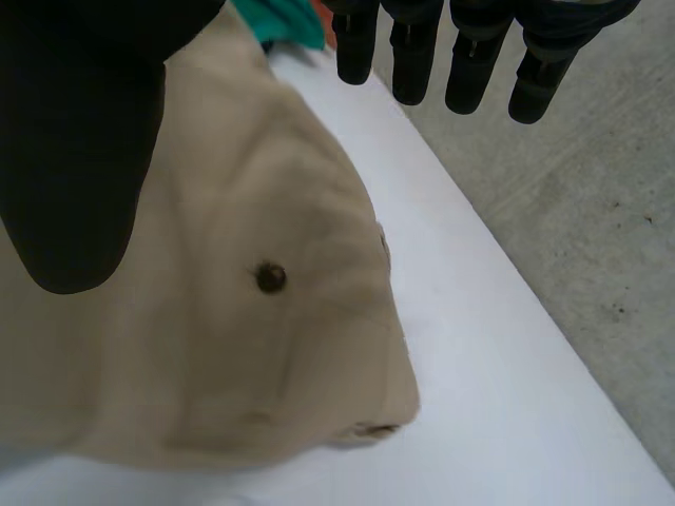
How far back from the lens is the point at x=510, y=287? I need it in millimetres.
557 mm
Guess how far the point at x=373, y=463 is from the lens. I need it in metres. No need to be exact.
0.25 m
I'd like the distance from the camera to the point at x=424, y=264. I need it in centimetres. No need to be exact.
44 cm
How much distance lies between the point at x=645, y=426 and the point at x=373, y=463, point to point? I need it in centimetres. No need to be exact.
45 cm
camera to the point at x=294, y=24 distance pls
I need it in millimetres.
513 mm
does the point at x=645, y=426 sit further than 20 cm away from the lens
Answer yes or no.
yes
